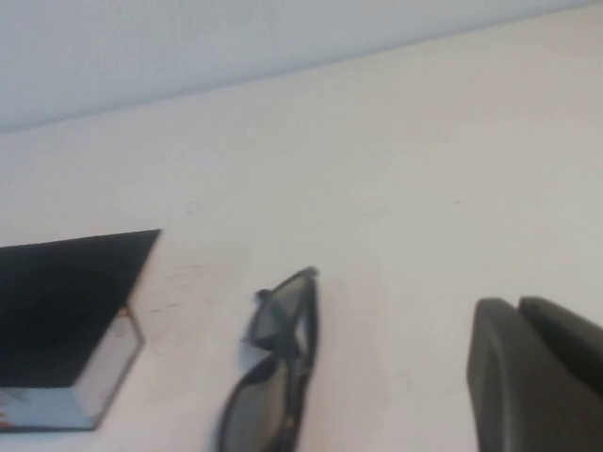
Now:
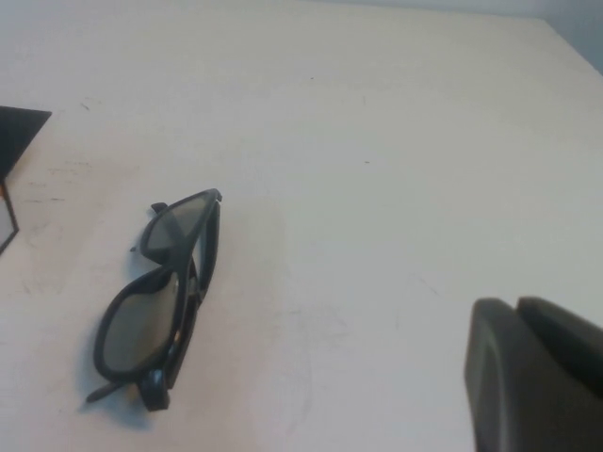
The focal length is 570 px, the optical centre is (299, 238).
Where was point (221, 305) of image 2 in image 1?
[329, 381]
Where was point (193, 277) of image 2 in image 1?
[299, 357]
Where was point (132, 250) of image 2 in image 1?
[242, 340]
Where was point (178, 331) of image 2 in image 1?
[290, 416]
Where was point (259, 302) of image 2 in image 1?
[365, 372]
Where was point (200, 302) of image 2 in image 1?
[308, 382]
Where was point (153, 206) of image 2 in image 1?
[257, 294]
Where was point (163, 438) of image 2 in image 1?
out of view
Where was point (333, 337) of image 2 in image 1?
[443, 397]
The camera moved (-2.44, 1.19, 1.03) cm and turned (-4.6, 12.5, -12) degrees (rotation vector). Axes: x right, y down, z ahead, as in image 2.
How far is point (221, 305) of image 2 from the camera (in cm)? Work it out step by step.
Same point in image 1: (329, 381)
Lens distortion: small
Without the rotation = (329, 381) rotated by (4.6, -12.5, 12) degrees = (179, 325)
Shift in x = 179 - 221 = -42 px
Pixels from centre = 179 - 299 = -120 px
Depth = (focal length · move right - pixels from centre · move ahead) / shift = (570 · (-2.44) - (-120) · 1.03) / (-42) = (-1390.8 - (-123.6)) / (-42) = -1267.2 / (-42) = 30.2 cm
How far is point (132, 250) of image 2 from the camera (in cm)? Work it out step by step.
Same point in image 1: (242, 340)
Lens distortion: small
Without the rotation = (242, 340) rotated by (4.6, -12.5, 12) degrees = (97, 269)
Shift in x = 97 - 132 = -35 px
Pixels from centre = 97 - 299 = -202 px
Depth = (focal length · move right - pixels from centre · move ahead) / shift = (570 · (-2.44) - (-202) · 1.03) / (-35) = (-1390.8 - (-208.06)) / (-35) = -1182.74 / (-35) = 33.8 cm
